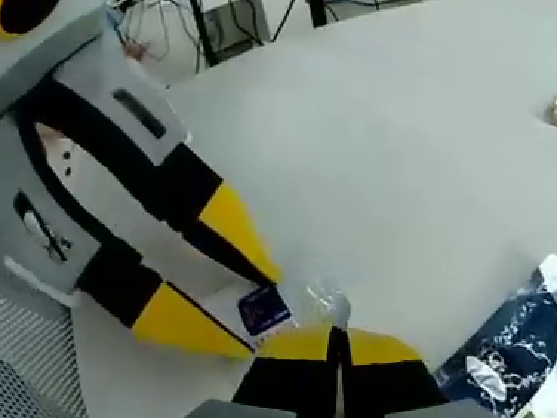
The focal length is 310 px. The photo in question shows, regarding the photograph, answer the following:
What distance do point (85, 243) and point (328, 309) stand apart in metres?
0.102

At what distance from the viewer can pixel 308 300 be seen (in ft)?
0.456

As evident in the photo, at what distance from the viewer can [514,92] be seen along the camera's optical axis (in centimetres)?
20.2

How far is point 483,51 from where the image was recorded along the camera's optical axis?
266mm

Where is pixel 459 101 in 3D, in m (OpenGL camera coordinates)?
(0.143, 0.087, -0.210)

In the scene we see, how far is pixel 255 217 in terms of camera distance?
183 mm

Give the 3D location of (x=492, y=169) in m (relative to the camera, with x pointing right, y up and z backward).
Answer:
(0.129, 0.023, -0.157)

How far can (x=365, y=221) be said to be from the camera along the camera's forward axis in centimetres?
16.0

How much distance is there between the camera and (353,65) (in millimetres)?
287

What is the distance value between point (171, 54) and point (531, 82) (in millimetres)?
1594

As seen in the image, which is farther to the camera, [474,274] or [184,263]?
[184,263]

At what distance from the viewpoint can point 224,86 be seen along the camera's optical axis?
32.4 centimetres

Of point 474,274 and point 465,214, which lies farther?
point 465,214

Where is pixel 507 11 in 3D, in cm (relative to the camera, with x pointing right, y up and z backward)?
(40.1, 36.7, -37.1)

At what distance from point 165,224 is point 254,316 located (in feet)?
0.310

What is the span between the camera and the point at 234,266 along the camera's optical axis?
139 mm

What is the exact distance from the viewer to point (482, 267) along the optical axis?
12.2 cm

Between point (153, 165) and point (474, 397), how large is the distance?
14.9cm

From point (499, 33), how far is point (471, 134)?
0.903 feet

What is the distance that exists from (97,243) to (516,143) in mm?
240

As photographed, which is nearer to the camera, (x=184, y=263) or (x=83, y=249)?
(x=83, y=249)

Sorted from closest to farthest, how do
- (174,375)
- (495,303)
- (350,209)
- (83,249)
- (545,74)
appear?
(83,249)
(495,303)
(174,375)
(350,209)
(545,74)

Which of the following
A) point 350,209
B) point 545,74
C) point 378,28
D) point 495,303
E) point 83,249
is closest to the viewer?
point 83,249
